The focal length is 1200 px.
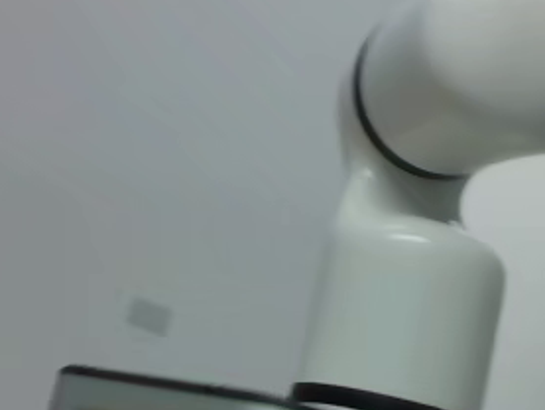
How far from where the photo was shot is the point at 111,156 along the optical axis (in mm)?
857

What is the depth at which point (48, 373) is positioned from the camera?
842 mm

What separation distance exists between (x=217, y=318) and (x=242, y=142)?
12.5cm

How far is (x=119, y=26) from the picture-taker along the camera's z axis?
86.6cm

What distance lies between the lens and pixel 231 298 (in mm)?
839

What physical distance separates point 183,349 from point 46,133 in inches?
7.32

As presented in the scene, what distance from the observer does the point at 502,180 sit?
8.505 feet

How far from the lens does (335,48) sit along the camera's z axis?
85.1 cm

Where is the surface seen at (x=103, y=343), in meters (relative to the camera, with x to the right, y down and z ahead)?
(-0.120, 0.099, 0.843)

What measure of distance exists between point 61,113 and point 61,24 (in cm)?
6.4

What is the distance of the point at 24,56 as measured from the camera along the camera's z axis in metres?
0.87

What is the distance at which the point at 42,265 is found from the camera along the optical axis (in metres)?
0.85

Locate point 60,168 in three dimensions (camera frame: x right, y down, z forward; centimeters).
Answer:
(-15.3, -2.7, 85.9)

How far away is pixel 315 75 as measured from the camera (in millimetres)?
850

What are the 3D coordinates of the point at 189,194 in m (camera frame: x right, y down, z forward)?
(-0.058, -0.008, 0.849)
